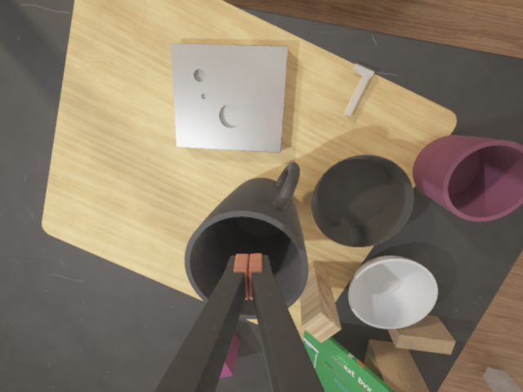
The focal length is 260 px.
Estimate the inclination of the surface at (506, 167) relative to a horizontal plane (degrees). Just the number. 89
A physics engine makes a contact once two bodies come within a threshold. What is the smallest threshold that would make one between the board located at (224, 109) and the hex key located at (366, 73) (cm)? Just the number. 6.4
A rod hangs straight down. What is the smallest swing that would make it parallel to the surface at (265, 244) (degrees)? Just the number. 5
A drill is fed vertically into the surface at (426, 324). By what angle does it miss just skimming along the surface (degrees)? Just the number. 0
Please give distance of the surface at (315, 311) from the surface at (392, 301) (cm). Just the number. 14.0
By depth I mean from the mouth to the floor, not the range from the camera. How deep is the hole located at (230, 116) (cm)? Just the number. 0.6
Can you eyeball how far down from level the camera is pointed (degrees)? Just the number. 71
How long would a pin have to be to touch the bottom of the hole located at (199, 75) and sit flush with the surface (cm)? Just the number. 0.6
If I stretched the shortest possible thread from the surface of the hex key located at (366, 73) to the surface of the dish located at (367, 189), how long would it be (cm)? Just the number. 4.3
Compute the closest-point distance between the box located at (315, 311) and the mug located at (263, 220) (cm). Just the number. 5.0
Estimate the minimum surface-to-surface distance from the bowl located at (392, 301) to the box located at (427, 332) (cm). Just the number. 0.5
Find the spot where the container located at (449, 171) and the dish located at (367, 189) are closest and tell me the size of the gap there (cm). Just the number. 1.5
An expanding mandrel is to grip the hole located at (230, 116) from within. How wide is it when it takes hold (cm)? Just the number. 2.5
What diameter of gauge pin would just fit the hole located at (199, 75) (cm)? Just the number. 1.3
